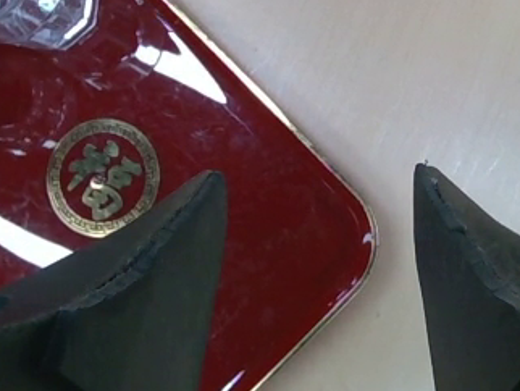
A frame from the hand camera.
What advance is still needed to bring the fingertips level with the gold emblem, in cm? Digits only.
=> 9.0
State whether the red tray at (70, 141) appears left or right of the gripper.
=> left
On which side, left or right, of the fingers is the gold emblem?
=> left
